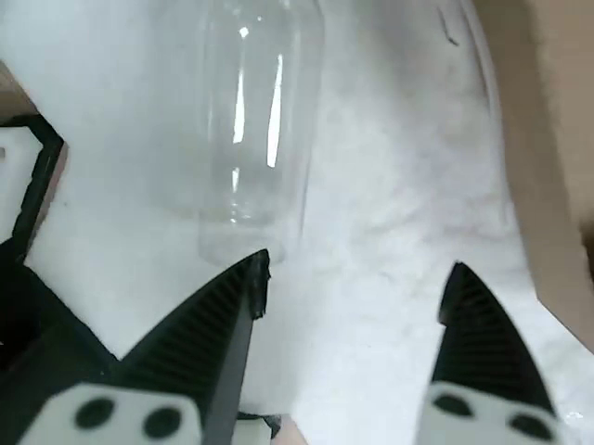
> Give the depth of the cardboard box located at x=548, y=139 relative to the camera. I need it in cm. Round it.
The cardboard box located at x=548, y=139 is at a depth of 13 cm.
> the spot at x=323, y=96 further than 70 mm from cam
yes
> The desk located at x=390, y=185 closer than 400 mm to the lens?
yes
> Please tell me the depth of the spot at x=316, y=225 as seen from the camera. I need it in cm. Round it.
In camera coordinates, the spot at x=316, y=225 has a depth of 19 cm.
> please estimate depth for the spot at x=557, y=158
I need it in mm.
The depth of the spot at x=557, y=158 is 128 mm.
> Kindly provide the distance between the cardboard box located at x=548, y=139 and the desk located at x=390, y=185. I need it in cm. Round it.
Between the cardboard box located at x=548, y=139 and the desk located at x=390, y=185, the distance is 6 cm.
